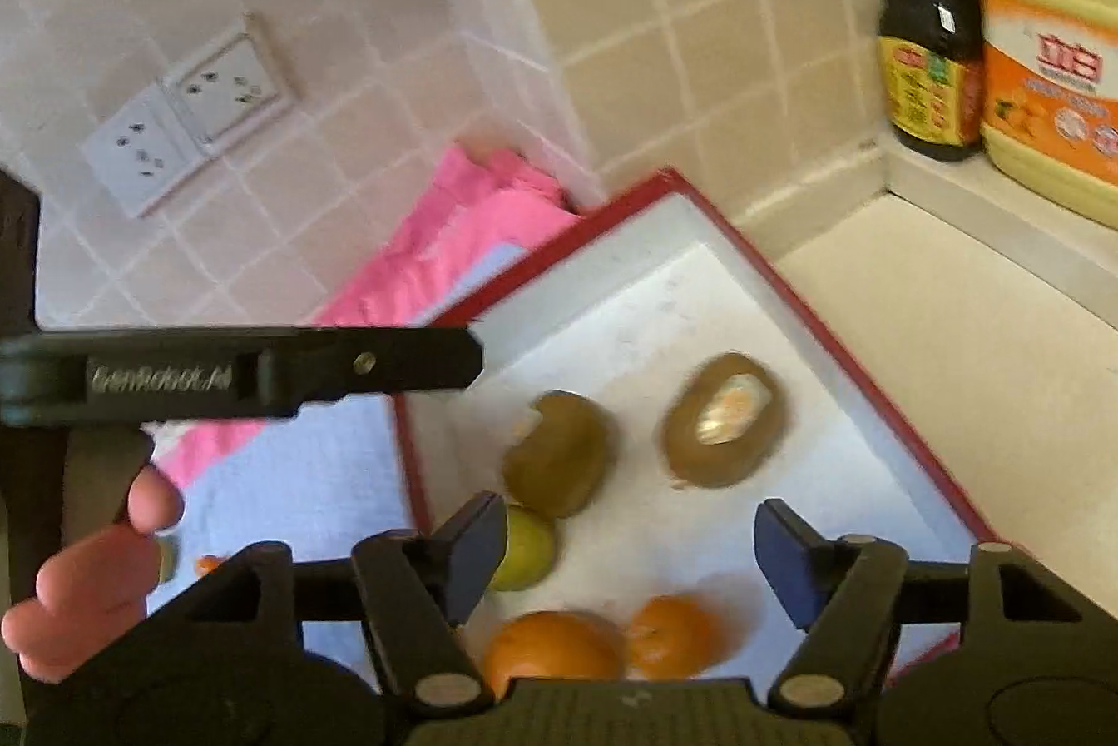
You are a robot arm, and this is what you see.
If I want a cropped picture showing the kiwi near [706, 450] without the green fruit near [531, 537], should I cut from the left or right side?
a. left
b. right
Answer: a.
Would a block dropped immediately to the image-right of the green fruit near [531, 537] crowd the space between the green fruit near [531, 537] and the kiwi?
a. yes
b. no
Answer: a.
